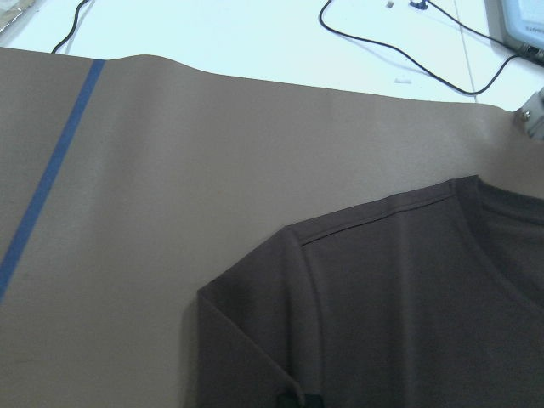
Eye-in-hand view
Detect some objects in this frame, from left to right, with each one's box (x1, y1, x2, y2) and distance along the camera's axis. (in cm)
dark gray t-shirt: [198, 177, 544, 408], 26.5 cm
white blue plastic device: [501, 0, 544, 64], 53.5 cm

